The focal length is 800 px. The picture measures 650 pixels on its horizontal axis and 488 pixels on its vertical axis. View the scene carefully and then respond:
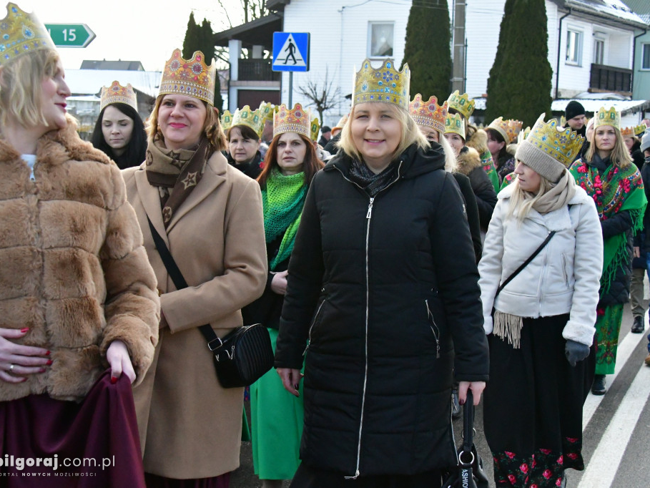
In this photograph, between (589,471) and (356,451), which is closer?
(356,451)

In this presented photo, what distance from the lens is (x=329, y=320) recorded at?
11.1 ft

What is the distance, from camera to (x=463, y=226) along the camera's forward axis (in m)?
3.39

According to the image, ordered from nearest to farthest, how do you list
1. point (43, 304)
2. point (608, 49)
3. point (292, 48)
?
point (43, 304)
point (292, 48)
point (608, 49)

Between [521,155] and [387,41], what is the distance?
101 ft

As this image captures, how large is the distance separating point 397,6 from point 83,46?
78.6 feet

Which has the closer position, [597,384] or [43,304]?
[43,304]

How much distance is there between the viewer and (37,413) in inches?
97.9

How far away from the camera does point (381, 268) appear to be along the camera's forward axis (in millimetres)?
3301

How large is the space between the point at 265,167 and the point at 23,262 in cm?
286

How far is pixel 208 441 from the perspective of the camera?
352cm

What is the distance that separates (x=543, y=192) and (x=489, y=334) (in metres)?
0.87

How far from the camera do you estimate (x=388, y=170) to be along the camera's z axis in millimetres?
3446

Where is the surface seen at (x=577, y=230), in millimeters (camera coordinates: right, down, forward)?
(1412, -78, 4499)

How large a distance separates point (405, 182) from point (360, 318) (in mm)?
609

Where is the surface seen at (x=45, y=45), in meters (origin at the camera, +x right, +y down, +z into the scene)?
(-0.91, -0.65, 2.60)

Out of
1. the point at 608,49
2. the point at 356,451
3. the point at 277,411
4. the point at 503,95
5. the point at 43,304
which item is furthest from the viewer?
the point at 608,49

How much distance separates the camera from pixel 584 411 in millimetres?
6324

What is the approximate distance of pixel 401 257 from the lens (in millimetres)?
3295

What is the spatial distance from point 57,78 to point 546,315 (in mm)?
2946

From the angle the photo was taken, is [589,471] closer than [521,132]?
Yes

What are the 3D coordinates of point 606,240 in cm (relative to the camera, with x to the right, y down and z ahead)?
(244, -3, 699)

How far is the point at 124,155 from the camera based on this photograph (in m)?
5.44
